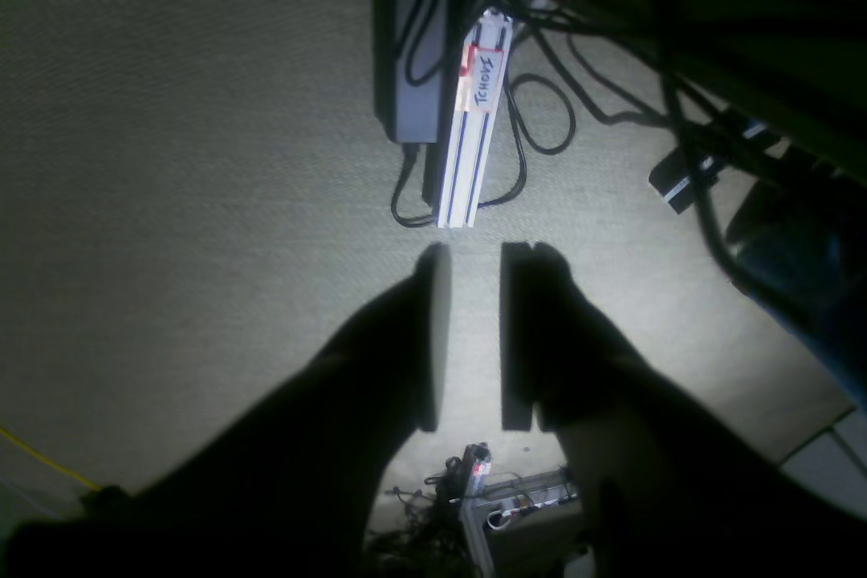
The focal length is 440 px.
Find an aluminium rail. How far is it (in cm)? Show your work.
Position in the image: (474, 120)
Edges: (452, 115), (493, 123)
Size in the image = √((493 − 452)² + (123 − 115)²) = 42 px
Physical size ≈ 5.2 cm
Distance = focal length × physical size / size in the image = 440 × 5.2 / 42 = 54.5 cm
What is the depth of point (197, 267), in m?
0.67
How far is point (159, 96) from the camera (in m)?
0.51
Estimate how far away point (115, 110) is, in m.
0.50
